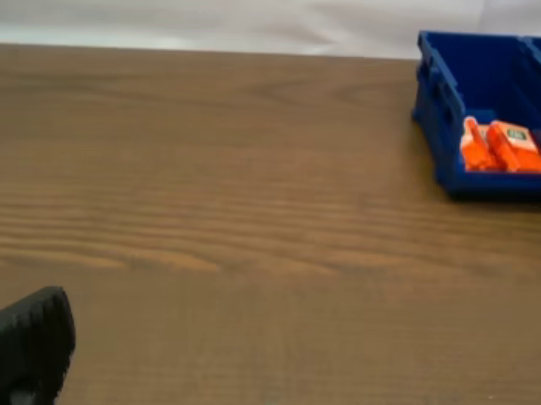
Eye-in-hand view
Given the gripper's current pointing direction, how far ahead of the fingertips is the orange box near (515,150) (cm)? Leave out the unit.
27.9
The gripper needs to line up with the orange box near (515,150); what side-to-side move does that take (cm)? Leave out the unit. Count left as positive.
-14.6
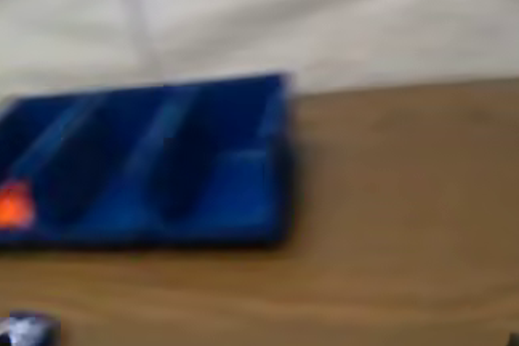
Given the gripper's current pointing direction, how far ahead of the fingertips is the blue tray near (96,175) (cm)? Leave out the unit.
34.6
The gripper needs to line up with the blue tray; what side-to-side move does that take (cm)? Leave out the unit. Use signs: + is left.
15.9
